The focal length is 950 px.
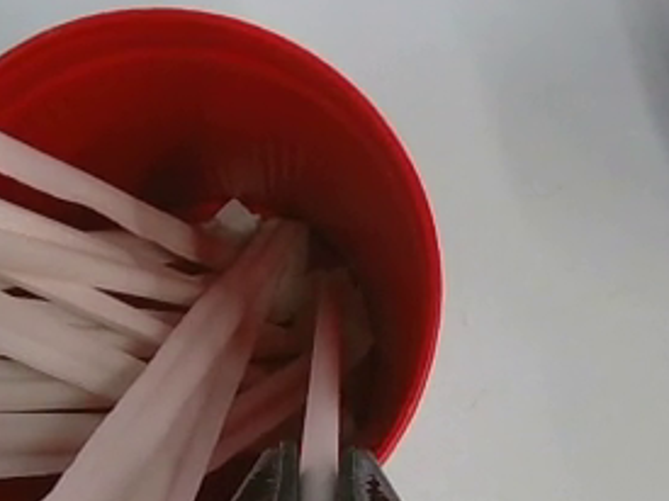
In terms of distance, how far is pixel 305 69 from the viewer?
0.183m

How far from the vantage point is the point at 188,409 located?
199 mm

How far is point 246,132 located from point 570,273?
142 mm

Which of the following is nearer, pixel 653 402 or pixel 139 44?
pixel 139 44

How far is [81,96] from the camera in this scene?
0.681 ft

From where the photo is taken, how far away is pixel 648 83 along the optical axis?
1.130 feet

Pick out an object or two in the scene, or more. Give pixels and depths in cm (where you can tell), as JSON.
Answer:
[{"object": "white stick", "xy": [327, 378]}, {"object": "red cup", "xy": [147, 100], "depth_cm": 22.1}]

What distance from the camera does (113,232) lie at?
22.6 centimetres

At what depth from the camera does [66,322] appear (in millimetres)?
196

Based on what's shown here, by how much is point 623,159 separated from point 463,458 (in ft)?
0.391

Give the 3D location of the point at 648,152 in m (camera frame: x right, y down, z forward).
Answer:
(0.110, -0.034, 0.340)

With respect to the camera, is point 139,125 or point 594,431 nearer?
point 139,125

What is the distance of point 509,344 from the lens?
0.325 meters

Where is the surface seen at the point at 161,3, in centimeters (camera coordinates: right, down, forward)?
(-6.1, -8.6, 34.4)

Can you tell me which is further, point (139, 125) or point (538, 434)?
point (538, 434)

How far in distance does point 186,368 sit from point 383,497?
97 millimetres

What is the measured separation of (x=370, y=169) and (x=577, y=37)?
0.177 m

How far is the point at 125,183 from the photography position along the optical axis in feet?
0.834
